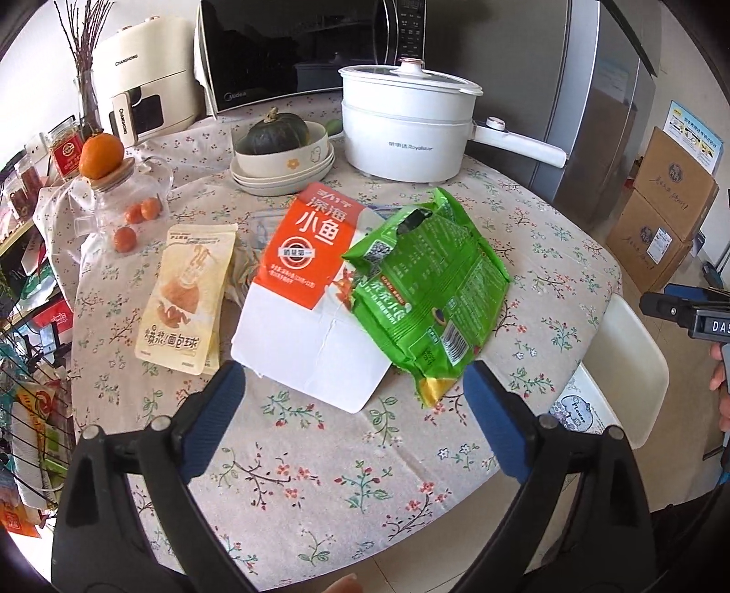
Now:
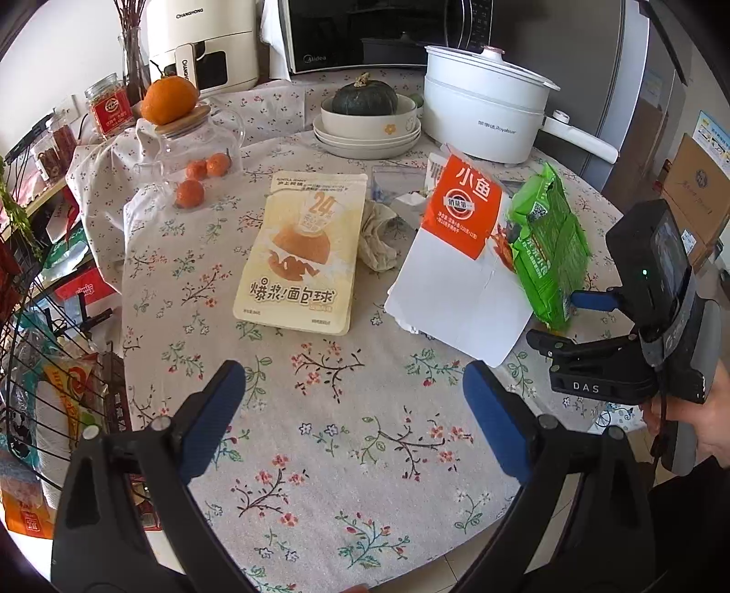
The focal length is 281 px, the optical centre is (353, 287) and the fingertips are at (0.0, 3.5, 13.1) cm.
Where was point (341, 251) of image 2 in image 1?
[206, 301]
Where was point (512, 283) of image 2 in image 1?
[360, 330]
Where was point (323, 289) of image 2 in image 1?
[191, 336]
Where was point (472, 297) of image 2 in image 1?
[314, 346]
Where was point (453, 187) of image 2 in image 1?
[291, 235]
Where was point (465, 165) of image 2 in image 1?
[309, 208]
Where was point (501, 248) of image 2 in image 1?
[346, 294]
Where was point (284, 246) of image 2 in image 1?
[168, 297]
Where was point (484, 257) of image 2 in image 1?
[322, 306]
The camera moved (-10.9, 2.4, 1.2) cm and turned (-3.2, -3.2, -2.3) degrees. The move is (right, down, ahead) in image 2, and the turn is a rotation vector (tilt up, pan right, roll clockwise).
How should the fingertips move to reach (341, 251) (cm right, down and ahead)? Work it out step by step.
Match in image 1: (206, 301)
Lens distortion: too large to triangulate
Estimated depth ≈ 22.4 cm
Right of the camera = (x − centre x) × depth / focal length = (341 − 353) × 22.4 / 281 = -1.0 cm
Down from the camera = (y − centre y) × depth / focal length = (251 − 287) × 22.4 / 281 = -2.9 cm
Offset = (right, down, depth) − fingertips = (-1.0, -2.9, 22.4) − (0.0, 3.5, 13.1) = (-1.0, -6.4, 9.3) cm
Would the fingertips close on that exact spot? no
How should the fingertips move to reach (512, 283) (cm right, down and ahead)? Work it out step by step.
Match in image 1: (360, 330)
Lens distortion: too large to triangulate
Estimated depth ≈ 19.2 cm
Right of the camera ≈ 12.3 cm
Down from the camera ≈ -0.3 cm
Offset = (right, down, depth) − fingertips = (12.3, -0.3, 19.2) − (0.0, 3.5, 13.1) = (12.3, -3.8, 6.1) cm
Would the fingertips close on that exact spot? no
